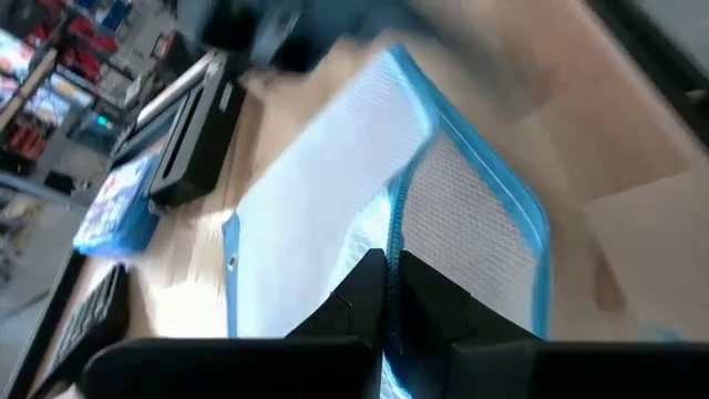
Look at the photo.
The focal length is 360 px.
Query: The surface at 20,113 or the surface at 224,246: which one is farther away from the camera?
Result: surface at 20,113
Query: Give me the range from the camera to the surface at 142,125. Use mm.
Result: 684
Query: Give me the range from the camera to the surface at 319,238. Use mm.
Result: 283
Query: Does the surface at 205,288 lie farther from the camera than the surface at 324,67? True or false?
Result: false
